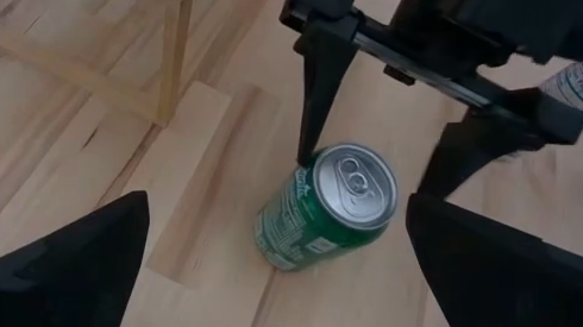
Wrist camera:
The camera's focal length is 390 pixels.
Would a 0.1m slot accommodate the can lid at (353, 178) widthwise? (yes/no)
yes
